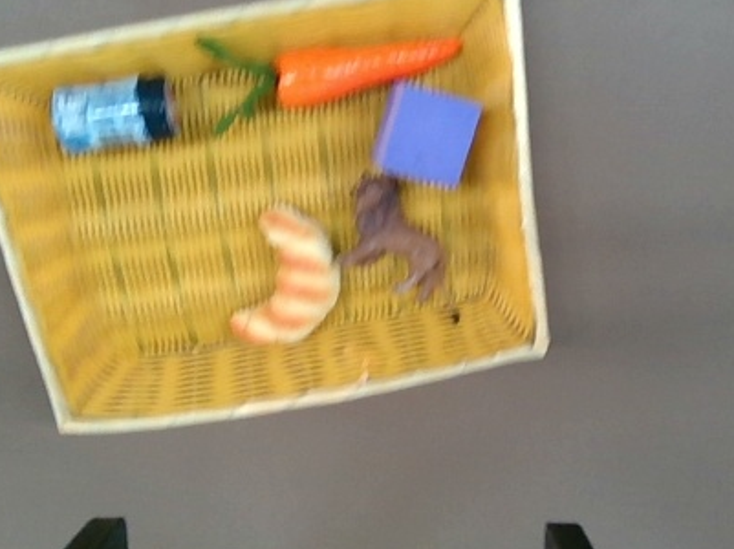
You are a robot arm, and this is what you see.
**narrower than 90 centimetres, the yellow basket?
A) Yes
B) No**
A

